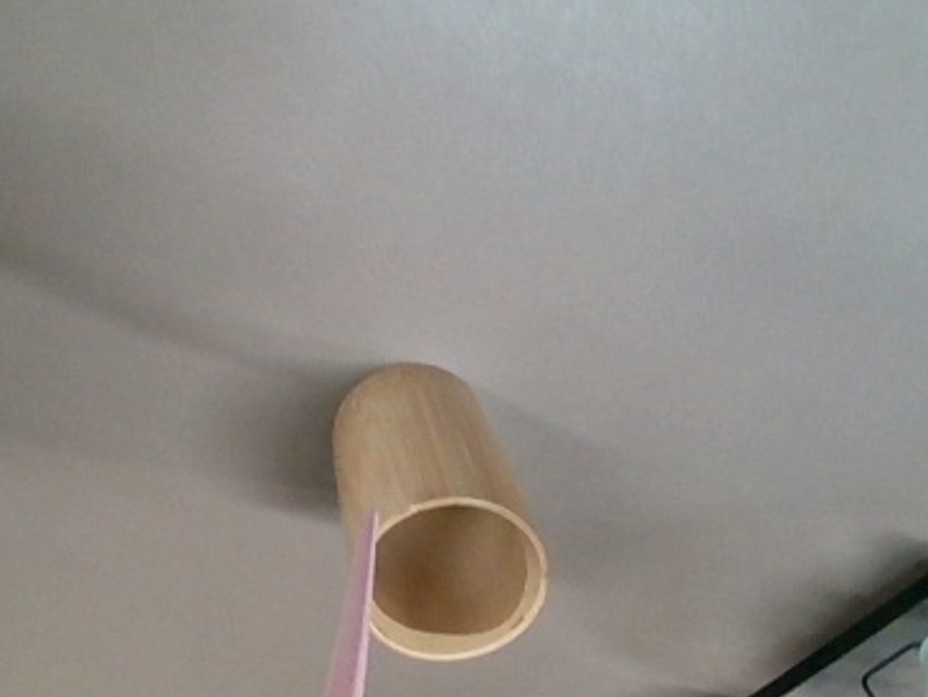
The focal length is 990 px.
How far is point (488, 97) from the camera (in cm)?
42.3
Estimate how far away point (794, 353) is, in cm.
50.1
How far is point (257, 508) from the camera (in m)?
0.51
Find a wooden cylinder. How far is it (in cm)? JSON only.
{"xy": [419, 457], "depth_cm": 40.4}
